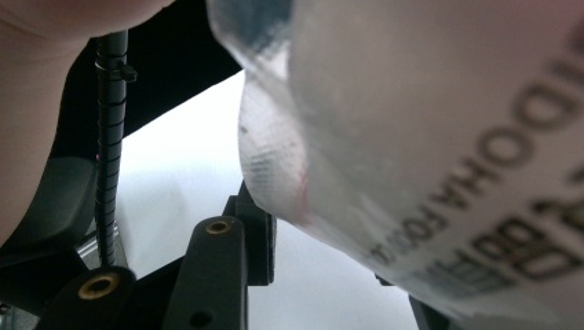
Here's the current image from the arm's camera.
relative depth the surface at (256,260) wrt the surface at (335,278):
-13.1 centimeters
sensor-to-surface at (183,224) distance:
28.3 centimeters
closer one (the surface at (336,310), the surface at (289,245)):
the surface at (336,310)
